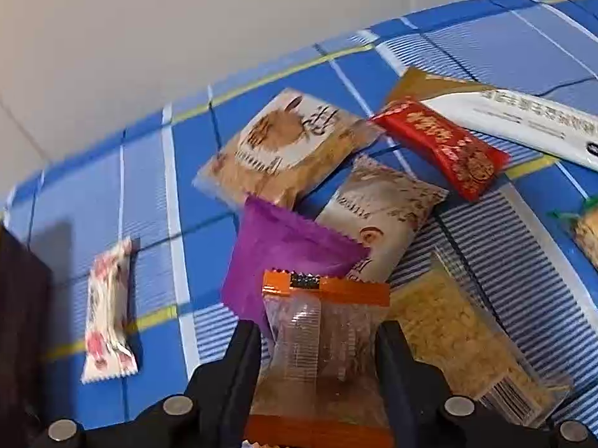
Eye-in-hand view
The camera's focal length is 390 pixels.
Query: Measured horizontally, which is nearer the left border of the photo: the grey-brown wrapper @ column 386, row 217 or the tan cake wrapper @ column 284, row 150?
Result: the tan cake wrapper
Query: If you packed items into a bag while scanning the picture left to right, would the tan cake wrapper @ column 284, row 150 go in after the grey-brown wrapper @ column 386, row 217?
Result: no
